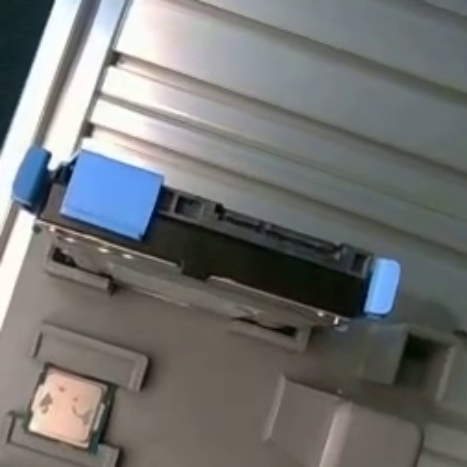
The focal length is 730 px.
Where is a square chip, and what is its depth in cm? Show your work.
Position in the image: (71, 403)
Opposite edges: (33, 397), (102, 419)
Size in the image = √((102 − 33)² + (419 − 397)²) = 72 px
Actual size ≈ 3.5 cm
Distance = focal length × actual size / size in the image = 730 × 3.5 / 72 = 35.5 cm
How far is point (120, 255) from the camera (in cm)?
23.3
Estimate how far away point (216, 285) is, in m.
0.224
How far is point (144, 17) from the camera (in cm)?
38.2
